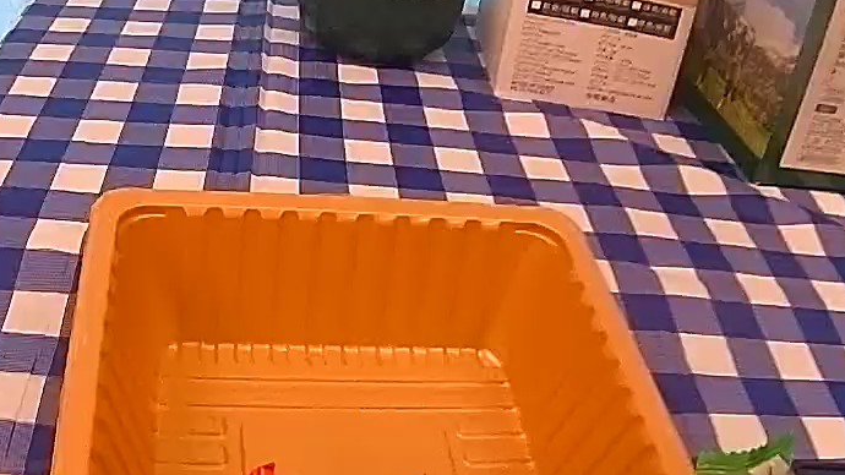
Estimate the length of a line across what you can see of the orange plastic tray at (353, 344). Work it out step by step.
Physical span ≈ 21.5 cm
Opposite edges: (62, 395), (665, 410)
Span in the image = √((665 − 62)² + (410 − 395)²) = 603 px
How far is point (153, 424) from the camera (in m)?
0.365
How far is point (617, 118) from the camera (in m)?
0.632
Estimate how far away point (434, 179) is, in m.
0.535
